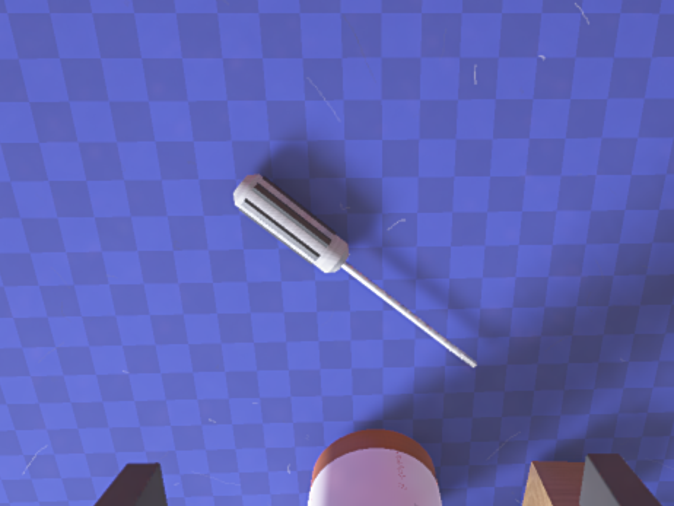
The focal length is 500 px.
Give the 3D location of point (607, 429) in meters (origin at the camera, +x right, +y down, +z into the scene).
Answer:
(0.140, 0.091, 0.243)

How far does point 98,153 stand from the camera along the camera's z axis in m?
0.214

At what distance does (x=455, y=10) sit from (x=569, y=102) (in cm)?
5.7

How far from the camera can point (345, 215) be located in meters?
0.217

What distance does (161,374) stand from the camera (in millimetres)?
243

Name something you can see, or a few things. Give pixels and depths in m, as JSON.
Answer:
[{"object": "screwdriver", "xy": [312, 239], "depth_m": 0.204}]

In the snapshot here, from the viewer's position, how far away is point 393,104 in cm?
20.3

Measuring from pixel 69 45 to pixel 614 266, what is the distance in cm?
23.9

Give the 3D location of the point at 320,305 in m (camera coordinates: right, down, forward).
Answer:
(-0.007, 0.024, 0.229)

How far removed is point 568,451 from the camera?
248 millimetres

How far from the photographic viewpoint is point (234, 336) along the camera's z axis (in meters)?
0.236

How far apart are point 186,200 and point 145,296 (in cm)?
4.9

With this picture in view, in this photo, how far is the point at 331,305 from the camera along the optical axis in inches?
9.02

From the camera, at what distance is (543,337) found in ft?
0.752

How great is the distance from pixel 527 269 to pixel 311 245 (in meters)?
0.097
